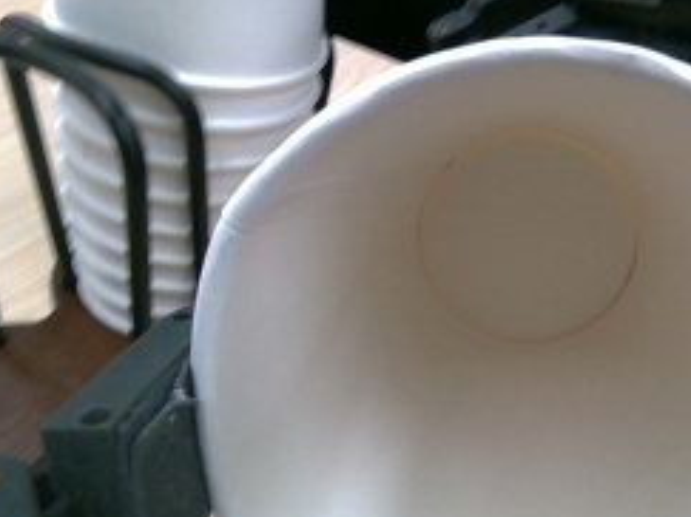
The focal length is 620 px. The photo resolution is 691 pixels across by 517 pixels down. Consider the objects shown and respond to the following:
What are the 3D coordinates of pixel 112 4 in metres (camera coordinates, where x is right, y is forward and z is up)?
(-0.064, 0.186, 0.071)

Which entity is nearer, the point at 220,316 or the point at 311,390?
the point at 220,316

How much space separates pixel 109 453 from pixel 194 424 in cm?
1.5

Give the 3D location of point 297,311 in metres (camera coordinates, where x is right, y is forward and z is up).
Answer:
(-0.007, 0.093, -0.008)

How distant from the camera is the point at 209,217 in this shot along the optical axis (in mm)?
224

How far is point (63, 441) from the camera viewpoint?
0.215 feet

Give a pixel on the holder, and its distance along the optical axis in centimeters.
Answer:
(118, 129), 16.8 centimeters

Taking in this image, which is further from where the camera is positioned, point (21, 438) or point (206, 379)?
point (21, 438)

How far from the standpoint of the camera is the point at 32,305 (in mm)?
282

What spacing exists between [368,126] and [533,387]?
0.096 meters

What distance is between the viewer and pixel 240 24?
7.47 inches

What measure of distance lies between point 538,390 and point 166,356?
96 mm

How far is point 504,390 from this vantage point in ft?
0.475

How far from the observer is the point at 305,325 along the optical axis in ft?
0.314

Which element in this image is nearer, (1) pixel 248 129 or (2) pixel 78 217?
(1) pixel 248 129

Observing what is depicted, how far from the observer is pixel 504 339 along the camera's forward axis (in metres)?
0.164

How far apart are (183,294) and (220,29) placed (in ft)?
0.334

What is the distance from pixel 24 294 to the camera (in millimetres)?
286
